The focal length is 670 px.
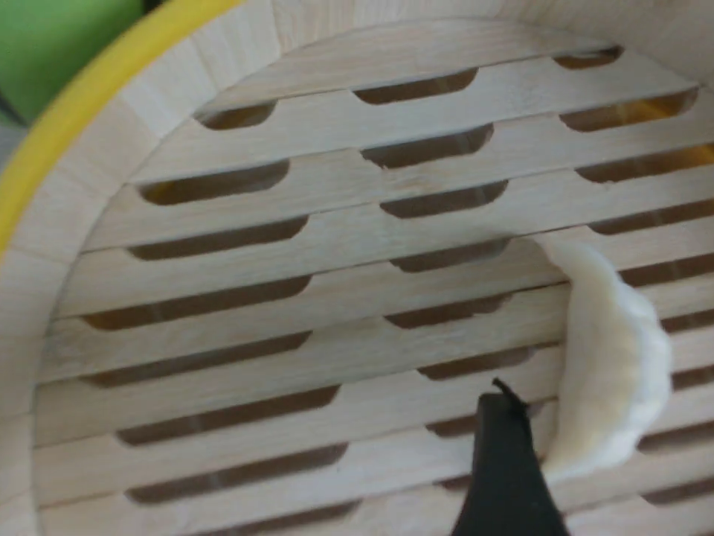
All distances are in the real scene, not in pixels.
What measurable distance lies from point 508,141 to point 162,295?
0.086 meters

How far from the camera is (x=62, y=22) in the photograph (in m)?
0.136

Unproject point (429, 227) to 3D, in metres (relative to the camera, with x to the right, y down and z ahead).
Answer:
(0.017, -0.009, 0.155)

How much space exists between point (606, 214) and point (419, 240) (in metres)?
0.045

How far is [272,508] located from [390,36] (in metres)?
0.110

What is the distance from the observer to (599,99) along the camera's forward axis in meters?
0.158

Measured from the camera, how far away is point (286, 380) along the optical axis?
15.1cm

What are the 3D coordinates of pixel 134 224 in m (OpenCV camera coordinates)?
(-0.049, -0.010, 0.151)

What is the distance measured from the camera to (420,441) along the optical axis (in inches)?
5.93

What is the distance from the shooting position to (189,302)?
5.93 inches

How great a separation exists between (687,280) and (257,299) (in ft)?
0.330

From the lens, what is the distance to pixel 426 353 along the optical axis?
15.3cm

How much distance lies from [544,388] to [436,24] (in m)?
0.088

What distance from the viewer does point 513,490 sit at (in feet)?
0.265

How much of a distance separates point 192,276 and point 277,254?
1.9 centimetres

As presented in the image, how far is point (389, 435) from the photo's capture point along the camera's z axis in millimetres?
151

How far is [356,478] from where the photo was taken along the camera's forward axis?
149 mm

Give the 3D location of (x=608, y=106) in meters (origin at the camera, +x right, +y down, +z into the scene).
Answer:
(0.060, -0.038, 0.158)
